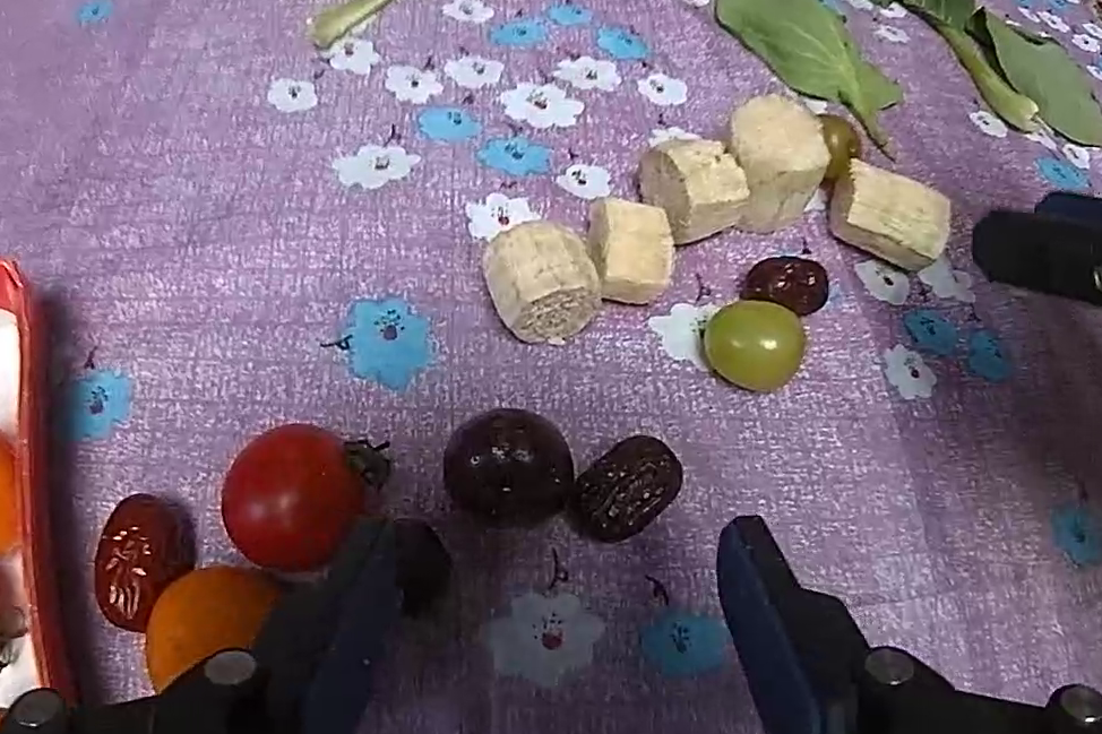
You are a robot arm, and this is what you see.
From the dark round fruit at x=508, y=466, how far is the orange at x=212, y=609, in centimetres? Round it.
Around 7 cm.
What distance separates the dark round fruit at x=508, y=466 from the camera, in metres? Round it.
Around 0.15 m.
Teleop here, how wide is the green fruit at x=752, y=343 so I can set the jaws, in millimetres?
Around 26 mm.
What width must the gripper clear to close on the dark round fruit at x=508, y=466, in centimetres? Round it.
Around 3 cm.
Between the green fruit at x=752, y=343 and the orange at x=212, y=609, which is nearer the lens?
The orange.
